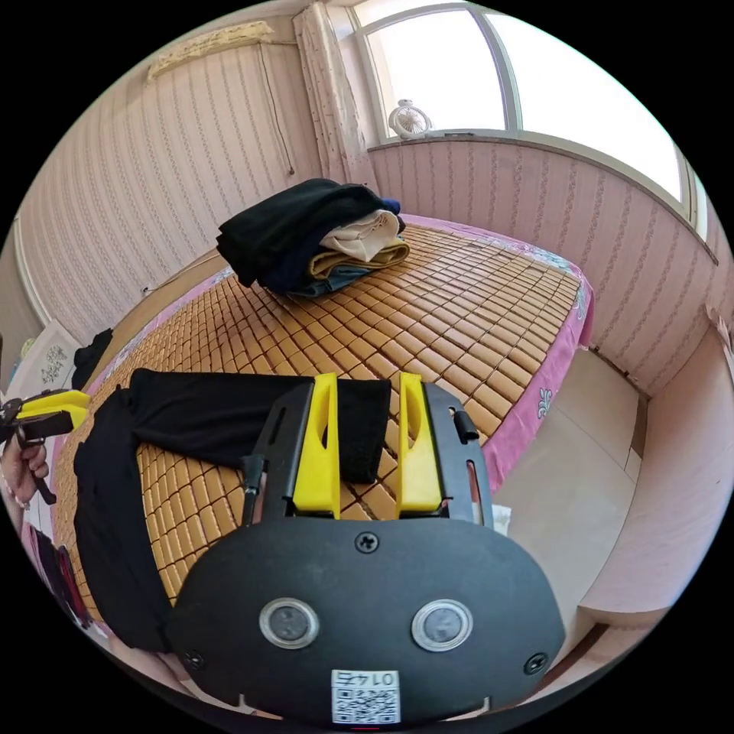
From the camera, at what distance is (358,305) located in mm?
328

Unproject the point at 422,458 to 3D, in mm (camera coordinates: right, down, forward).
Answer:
(20, 30, 71)

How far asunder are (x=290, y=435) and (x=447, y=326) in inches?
9.71

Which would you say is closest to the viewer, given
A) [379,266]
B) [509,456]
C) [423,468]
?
[423,468]

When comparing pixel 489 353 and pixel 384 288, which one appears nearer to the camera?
pixel 489 353

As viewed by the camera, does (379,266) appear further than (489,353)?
Yes

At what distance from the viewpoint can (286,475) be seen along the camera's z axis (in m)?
0.06

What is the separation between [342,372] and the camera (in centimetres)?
25.0

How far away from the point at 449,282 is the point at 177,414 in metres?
0.48

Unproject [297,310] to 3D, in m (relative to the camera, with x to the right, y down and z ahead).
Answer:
(-0.124, -0.113, 0.354)

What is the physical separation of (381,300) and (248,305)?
297 mm

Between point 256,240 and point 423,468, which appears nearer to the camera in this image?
point 423,468

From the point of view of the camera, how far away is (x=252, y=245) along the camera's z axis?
0.26 meters

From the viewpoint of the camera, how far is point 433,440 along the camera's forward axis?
7.8 centimetres

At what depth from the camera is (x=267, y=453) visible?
0.07 meters

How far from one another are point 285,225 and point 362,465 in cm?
32.0

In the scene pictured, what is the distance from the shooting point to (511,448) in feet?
0.59

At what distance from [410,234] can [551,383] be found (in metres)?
0.52

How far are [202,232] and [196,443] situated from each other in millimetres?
1632

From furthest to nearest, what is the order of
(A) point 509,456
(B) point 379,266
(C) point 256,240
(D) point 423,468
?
(B) point 379,266 → (C) point 256,240 → (A) point 509,456 → (D) point 423,468

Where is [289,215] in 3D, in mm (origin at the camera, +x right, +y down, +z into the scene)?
(-116, -236, 253)

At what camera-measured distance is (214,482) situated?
0.18 meters

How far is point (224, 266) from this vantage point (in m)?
0.70
